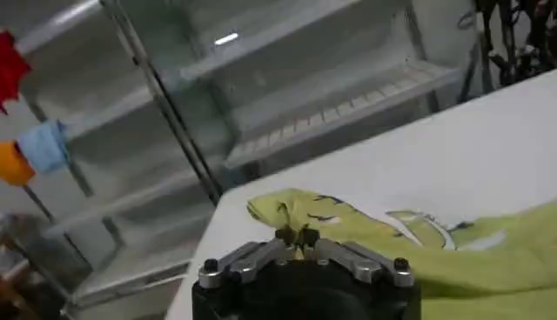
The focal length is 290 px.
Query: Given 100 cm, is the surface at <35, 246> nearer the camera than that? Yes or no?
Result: no
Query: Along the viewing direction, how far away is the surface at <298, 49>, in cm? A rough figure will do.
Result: roughly 129 cm
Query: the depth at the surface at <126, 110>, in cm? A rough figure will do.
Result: roughly 106 cm
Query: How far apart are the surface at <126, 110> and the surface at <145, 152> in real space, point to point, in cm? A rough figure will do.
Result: roughly 50 cm
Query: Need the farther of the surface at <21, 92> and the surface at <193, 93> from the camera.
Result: the surface at <21, 92>
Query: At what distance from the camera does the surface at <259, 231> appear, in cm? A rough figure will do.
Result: roughly 47 cm
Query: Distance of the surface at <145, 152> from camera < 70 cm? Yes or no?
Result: no
